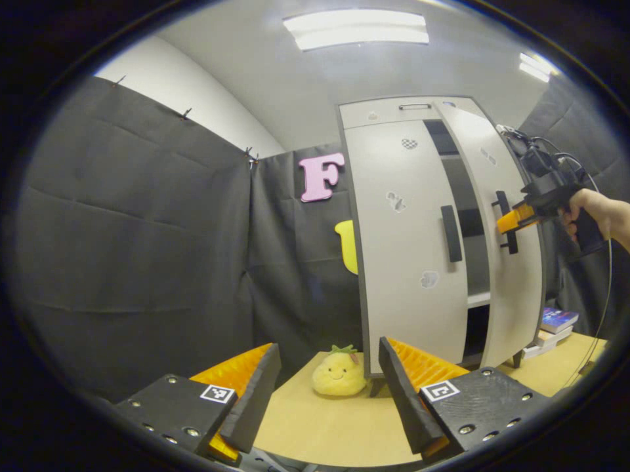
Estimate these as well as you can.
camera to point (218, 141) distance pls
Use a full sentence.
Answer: From the lens, point (218, 141) is about 111 cm away.
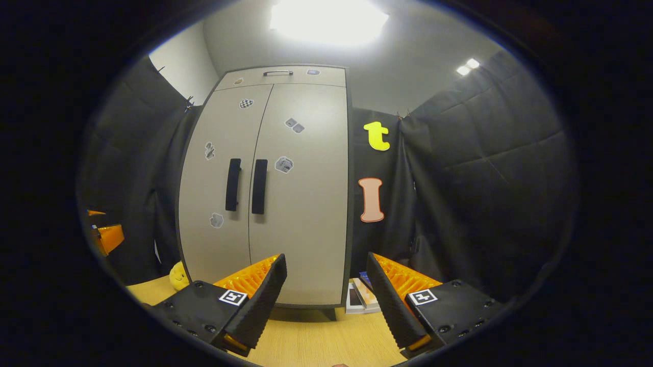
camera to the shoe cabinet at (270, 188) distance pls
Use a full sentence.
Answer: From the lens, the shoe cabinet at (270, 188) is about 38 cm away.
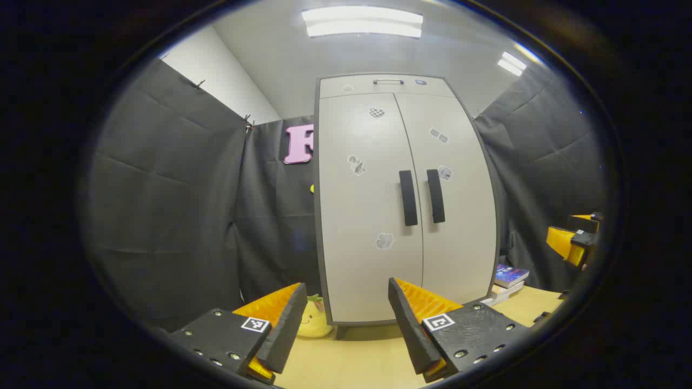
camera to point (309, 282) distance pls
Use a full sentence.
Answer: From the lens, point (309, 282) is about 101 cm away.
